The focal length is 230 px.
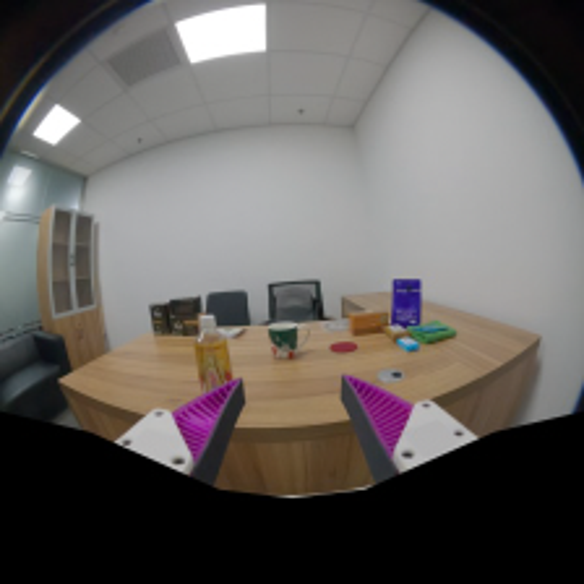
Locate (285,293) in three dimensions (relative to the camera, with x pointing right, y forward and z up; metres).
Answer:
(-0.060, 1.709, -0.019)

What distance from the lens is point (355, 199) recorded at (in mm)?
2106

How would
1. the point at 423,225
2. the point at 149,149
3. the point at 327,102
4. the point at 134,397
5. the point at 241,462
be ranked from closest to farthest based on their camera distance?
the point at 241,462 → the point at 134,397 → the point at 423,225 → the point at 327,102 → the point at 149,149

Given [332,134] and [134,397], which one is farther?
[332,134]

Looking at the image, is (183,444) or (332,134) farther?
(332,134)

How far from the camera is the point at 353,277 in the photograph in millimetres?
2182

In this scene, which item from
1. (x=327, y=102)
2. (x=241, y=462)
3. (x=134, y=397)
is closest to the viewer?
(x=241, y=462)

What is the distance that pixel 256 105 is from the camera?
153.8 cm

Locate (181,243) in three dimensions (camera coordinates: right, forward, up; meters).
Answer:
(-1.087, 1.987, 0.455)

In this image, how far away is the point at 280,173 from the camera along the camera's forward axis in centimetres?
200.8

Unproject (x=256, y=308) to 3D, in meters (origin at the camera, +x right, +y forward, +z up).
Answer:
(-0.345, 2.121, -0.171)

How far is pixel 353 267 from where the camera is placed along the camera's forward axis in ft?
7.126

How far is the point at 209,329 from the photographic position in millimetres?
389

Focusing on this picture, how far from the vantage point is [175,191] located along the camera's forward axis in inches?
75.61

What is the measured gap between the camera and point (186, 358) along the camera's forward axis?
652mm

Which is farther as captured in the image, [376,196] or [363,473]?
[376,196]

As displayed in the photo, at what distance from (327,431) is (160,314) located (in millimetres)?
882

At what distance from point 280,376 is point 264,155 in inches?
84.19

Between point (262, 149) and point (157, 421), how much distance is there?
2.410 m

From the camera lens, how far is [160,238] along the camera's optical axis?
1.957m

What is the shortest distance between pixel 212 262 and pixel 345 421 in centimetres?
196.1

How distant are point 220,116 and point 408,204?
1.868m

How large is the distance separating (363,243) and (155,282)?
213.4cm
